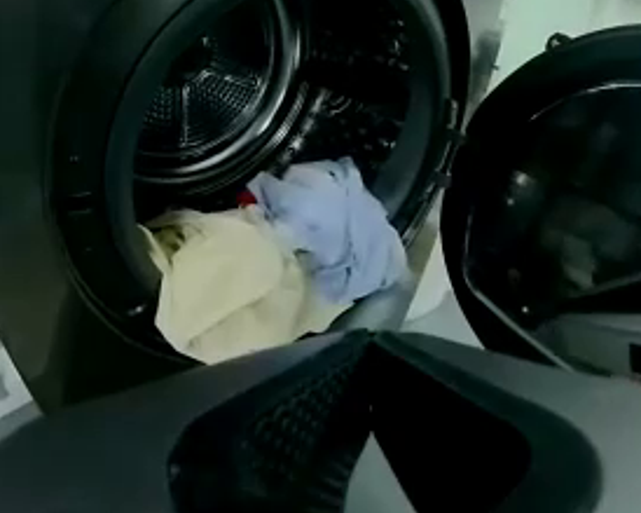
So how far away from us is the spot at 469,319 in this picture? About 0.498 metres.
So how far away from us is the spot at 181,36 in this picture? About 0.186 metres.
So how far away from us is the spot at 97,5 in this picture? About 0.141 metres.
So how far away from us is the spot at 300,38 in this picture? About 0.667 metres.
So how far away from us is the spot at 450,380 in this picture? About 0.082 metres.
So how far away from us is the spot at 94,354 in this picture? About 0.287 metres.
